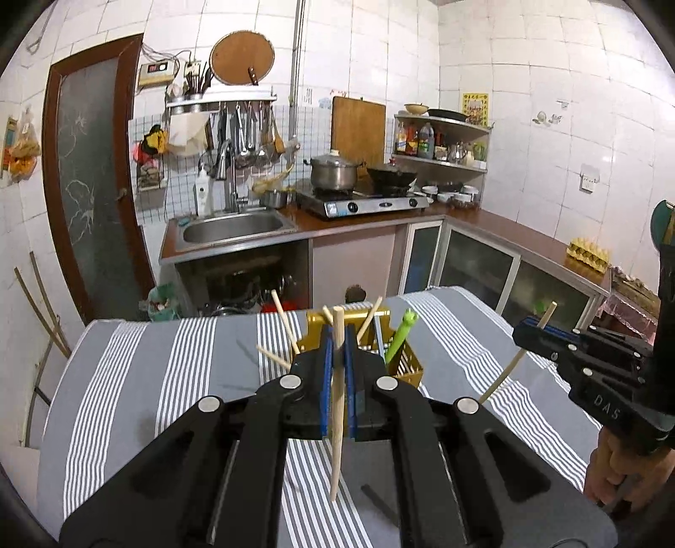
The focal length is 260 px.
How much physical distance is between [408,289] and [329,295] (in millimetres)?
559

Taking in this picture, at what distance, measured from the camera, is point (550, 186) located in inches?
49.46

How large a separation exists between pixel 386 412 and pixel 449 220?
1.594m

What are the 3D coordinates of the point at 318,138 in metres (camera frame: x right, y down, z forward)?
(-0.114, -0.814, 1.469)

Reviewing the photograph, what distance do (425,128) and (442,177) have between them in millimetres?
490

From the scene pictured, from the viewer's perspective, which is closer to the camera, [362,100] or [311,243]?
[311,243]

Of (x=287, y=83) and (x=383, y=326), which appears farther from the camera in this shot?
(x=287, y=83)

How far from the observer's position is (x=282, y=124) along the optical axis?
4.315ft

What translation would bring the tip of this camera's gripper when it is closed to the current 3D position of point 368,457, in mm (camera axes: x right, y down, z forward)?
(43, 219, 152)

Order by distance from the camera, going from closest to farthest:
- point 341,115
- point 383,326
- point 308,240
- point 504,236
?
1. point 383,326
2. point 308,240
3. point 504,236
4. point 341,115

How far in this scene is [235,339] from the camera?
1.535 ft

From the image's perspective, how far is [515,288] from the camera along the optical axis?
1.180m

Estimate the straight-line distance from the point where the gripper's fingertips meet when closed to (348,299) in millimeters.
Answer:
1313

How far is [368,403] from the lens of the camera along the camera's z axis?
6.9cm

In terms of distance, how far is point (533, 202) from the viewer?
4.620ft

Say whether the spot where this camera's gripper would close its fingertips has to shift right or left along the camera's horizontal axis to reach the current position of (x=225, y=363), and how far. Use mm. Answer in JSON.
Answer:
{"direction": "left", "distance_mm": 197}

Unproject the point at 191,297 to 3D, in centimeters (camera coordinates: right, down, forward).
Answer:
(-64.0, 12.5, 101.5)

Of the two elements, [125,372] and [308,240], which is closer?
[125,372]

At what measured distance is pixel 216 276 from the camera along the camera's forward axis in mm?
1005

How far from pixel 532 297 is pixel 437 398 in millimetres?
1150

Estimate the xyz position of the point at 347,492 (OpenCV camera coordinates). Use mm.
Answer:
(13, 277, 233)

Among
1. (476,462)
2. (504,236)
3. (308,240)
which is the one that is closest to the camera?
(476,462)

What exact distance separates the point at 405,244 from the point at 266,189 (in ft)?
2.760

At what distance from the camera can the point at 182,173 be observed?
1.151 metres

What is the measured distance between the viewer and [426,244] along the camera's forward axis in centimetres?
151.7

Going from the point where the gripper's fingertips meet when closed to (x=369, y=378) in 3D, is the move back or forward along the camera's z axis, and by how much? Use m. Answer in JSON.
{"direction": "back", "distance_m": 0.051}

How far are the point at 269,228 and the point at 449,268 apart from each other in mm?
1144
